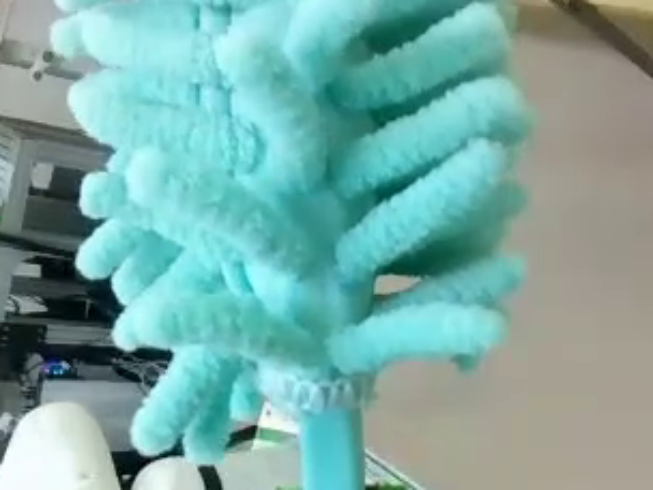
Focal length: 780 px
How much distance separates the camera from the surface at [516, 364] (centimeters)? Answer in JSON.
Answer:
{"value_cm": 65.4}
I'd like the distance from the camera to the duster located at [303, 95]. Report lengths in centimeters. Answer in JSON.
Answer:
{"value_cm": 10.0}
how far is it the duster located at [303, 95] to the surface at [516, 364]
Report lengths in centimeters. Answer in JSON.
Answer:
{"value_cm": 59.2}
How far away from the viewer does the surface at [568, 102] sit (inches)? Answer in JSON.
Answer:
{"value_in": 25.4}
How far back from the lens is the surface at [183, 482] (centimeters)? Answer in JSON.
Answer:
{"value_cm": 85.2}
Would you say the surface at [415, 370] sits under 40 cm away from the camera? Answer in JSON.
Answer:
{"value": false}
